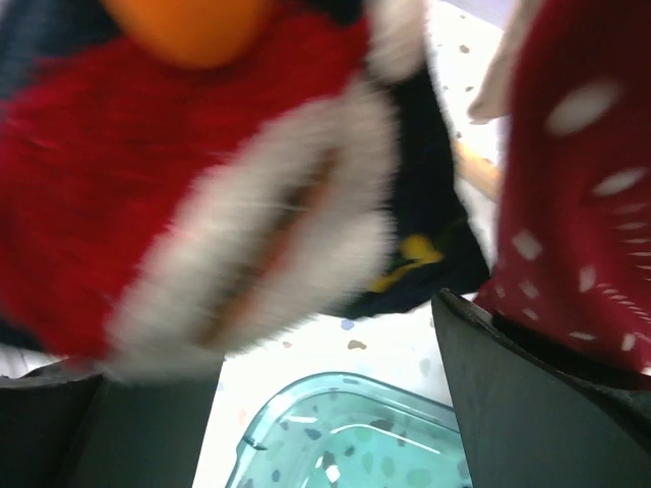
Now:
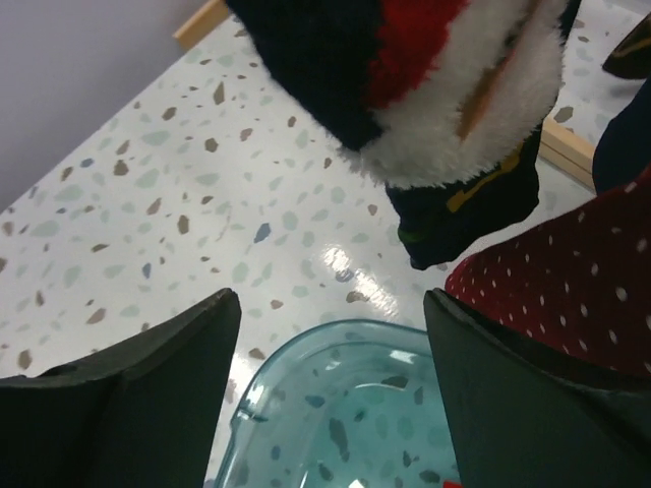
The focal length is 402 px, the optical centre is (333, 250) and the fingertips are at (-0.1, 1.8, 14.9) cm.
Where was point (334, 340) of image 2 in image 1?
[331, 385]
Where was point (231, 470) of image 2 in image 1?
[235, 486]
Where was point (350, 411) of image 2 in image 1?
[341, 446]
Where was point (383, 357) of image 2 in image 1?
[373, 403]
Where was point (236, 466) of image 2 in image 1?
[240, 483]
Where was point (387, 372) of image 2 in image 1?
[375, 415]
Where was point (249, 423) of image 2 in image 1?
[251, 450]
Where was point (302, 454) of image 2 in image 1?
[298, 479]
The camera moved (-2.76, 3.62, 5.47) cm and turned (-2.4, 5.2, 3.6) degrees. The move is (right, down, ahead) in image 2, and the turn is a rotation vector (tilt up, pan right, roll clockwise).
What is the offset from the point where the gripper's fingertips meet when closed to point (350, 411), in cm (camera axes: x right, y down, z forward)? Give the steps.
In image 1: (341, 446)
Lens distortion: small
Without the rotation = (341, 446) rotated by (2.4, -5.2, -3.6) degrees = (316, 426)
Shift in x = 316 - 350 = -34 px
Pixels from centre = 316 - 333 = -17 px
Depth = (focal length * move right - pixels from centre * move ahead) / shift = (402 * (-2.76) - (-17) * 5.47) / (-34) = (-1109.52 - (-92.99)) / (-34) = -1016.53 / (-34) = 29.9 cm
Right of the camera = (x - centre x) * depth / focal length = (350 - 333) * 29.9 / 402 = 1.3 cm
Down from the camera = (y - centre y) * depth / focal length = (411 - 250) * 29.9 / 402 = 12.0 cm
Offset = (right, down, depth) - fingertips = (1.3, 12.0, 29.9) - (-0.1, 1.8, 14.9) = (1.4, 10.2, 15.0) cm
Is that point where the fingertips would close? no
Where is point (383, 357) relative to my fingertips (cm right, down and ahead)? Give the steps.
In image 1: (373, 403)
Lens distortion: small
Without the rotation = (373, 403) rotated by (2.4, -5.2, -3.6) degrees = (345, 382)
Shift in x = 345 - 383 = -38 px
Pixels from centre = 345 - 333 = 12 px
Depth = (focal length * move right - pixels from centre * move ahead) / shift = (402 * (-2.76) - 12 * 5.47) / (-38) = (-1109.52 - 65.64) / (-38) = -1175.16 / (-38) = 30.9 cm
Right of the camera = (x - centre x) * depth / focal length = (383 - 333) * 30.9 / 402 = 3.8 cm
Down from the camera = (y - centre y) * depth / focal length = (357 - 250) * 30.9 / 402 = 8.2 cm
Offset = (right, down, depth) - fingertips = (3.8, 8.2, 30.9) - (-0.1, 1.8, 14.9) = (3.9, 6.4, 16.0) cm
Is that point where the fingertips would close? no
